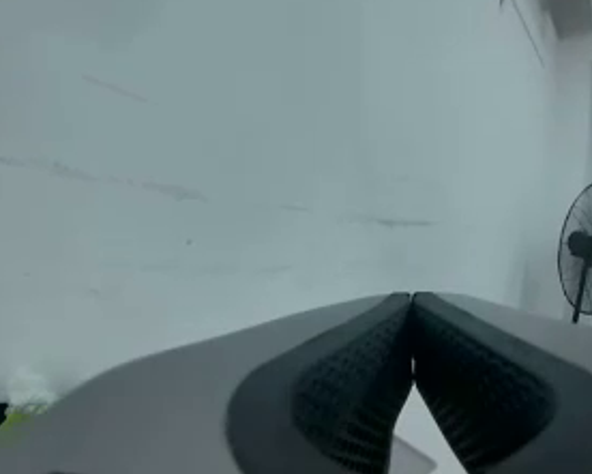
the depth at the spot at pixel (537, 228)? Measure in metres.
1.812 metres
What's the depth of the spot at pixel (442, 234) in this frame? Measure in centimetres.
92.9 centimetres
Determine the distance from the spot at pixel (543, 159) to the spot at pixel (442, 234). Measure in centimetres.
143.5 centimetres
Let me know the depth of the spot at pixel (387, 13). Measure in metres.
0.567 metres
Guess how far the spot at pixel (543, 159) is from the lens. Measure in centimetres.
165.8 centimetres
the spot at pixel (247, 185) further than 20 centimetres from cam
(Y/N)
Y
